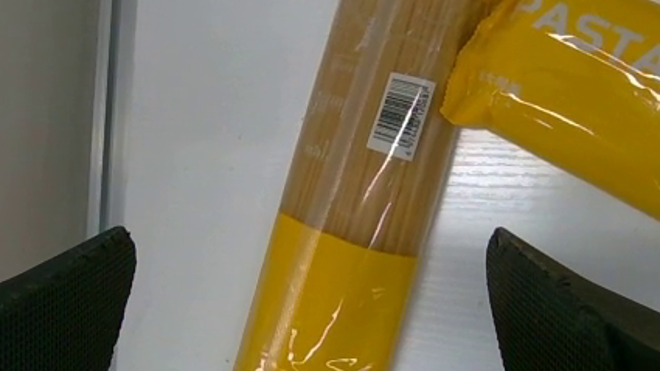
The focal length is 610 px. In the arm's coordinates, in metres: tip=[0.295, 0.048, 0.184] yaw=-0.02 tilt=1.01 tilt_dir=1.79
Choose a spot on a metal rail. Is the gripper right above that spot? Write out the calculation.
Metal rail: at (118, 6)
Spot straight below the gripper: (438, 227)
Offset right in the picture ≈ -0.214 m
Offset up in the picture ≈ 0.143 m
Picture right, in the arm's axes = (cos(yaw), sin(yaw)) = (cos(-0.02), sin(-0.02)) = (1.000, -0.020)
Picture up, in the arm's axes = (-sin(yaw), cos(yaw)) = (0.020, 1.000)
Move = offset right × picture right + offset up × picture up = -0.214 × (1.000, -0.020) + 0.143 × (0.020, 1.000) = (-0.211, 0.147) m
Target = tip + move = (0.295, 0.048) + (-0.211, 0.147) = (0.084, 0.195) m
Distance to move = √((-0.211)² + 0.147²) = 0.257 m
Lined up (within 0.02 m)? 0.257 ≥ 0.02, so no
